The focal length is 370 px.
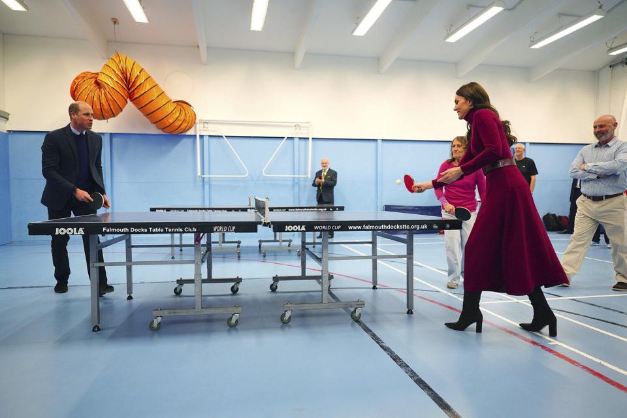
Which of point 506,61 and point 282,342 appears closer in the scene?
point 282,342

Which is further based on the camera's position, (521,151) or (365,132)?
(365,132)

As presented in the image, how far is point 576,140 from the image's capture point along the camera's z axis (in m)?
10.4

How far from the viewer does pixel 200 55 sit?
8430 millimetres

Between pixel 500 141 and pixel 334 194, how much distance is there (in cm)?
704

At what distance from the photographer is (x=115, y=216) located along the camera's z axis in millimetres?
3094

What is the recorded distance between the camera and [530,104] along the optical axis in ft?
33.2

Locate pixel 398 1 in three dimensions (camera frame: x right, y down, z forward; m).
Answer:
(1.72, -4.19, 7.45)

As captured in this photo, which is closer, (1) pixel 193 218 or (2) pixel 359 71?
(1) pixel 193 218

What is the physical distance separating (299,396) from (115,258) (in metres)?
5.36

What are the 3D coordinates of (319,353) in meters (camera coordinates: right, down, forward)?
(0.04, 0.90, 2.31)

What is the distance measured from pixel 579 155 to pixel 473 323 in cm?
243

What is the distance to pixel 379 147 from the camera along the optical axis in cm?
947

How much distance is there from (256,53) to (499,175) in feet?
25.6

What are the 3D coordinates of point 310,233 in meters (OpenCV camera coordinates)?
(-0.07, 0.61, 9.12)

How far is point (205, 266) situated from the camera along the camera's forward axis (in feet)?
17.1

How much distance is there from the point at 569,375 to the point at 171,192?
834 centimetres

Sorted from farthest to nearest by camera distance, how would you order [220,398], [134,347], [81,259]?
[81,259] > [134,347] > [220,398]

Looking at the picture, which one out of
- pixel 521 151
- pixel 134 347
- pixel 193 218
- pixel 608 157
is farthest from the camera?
pixel 521 151

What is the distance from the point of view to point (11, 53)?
7965 mm

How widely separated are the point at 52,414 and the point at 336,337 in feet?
5.27

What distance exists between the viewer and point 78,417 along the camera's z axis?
1.62m

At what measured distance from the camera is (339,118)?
930 cm
